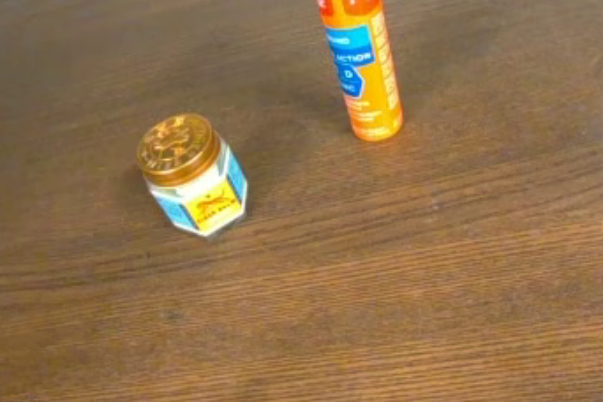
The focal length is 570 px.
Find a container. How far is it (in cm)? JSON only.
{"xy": [372, 120], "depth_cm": 29.7}
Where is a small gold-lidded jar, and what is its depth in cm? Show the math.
Position in the image: (187, 161)
Edge pixels: (161, 122), (224, 226)
Size in the image = √((224 - 161)² + (226 - 122)²) = 122 px
True size ≈ 5.8 cm
Depth = focal length · true size / size in the image = 570 · 5.8 / 122 = 27.1 cm
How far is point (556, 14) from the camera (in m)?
0.333
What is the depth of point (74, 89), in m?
0.423
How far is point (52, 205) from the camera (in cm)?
34.4
